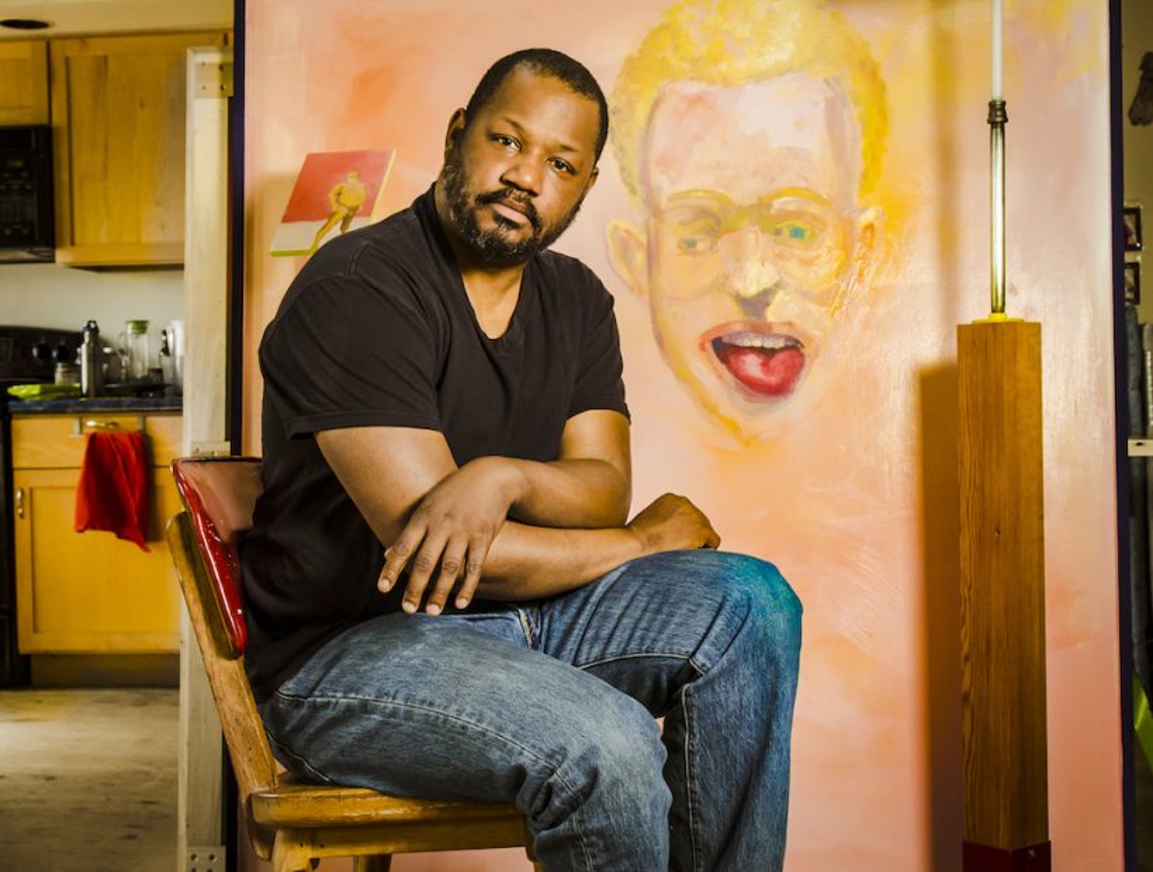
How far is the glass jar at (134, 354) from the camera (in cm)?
491.4
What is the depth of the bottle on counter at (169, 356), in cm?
485.2
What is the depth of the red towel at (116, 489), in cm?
417.2
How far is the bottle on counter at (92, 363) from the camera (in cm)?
464.1
